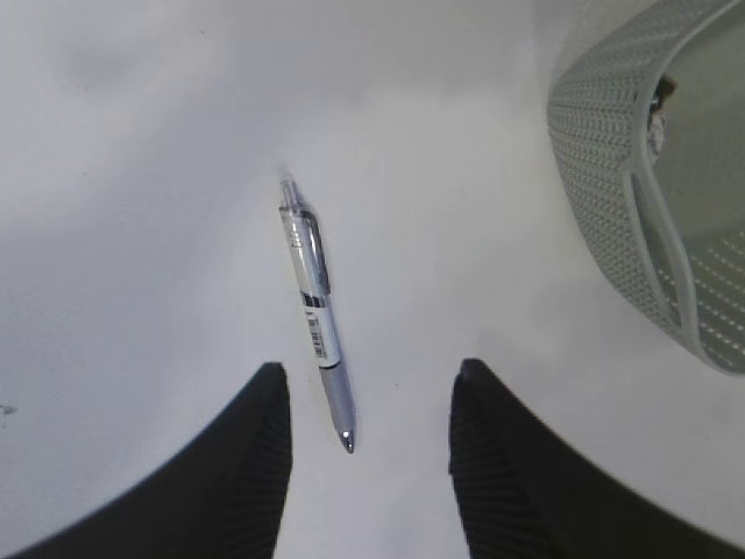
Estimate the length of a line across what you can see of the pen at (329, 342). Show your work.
True size ≈ 14.5 cm
Opposite edges: (288, 176), (354, 441)
Size in the image = sqrt((354 - 288)^2 + (441 - 176)^2) = 273 px
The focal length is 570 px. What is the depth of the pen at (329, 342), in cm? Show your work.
Distance = focal length * true size / size in the image = 570 * 14.5 / 273 = 30.3 cm
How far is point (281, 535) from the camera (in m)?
0.32
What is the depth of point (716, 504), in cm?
38.9
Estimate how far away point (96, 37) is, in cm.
23.5
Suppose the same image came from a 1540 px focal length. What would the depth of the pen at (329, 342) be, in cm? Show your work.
Distance = focal length * true size / size in the image = 1540 * 14.5 / 273 = 81.8 cm
